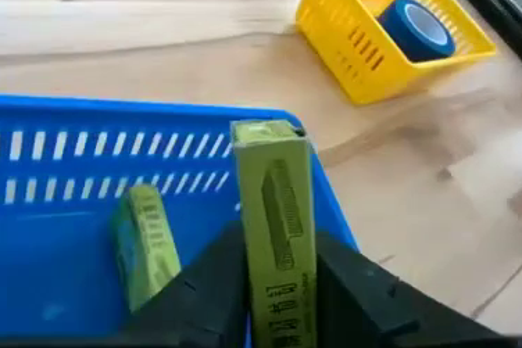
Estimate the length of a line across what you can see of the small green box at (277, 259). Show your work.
True size ≈ 1.2 cm
Edges: (249, 263), (314, 256)
Size in pixels = √((314 - 249)² + (263 - 256)²) = 65 px
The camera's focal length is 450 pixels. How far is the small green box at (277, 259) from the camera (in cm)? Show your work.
Depth = focal length · true size / size in pixels = 450 · 1.2 / 65 = 8.3 cm
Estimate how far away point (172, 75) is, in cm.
35.6
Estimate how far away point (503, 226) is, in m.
0.383
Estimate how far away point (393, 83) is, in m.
0.378
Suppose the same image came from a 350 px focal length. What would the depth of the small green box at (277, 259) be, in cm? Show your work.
Depth = focal length · true size / size in pixels = 350 · 1.2 / 65 = 6.5 cm
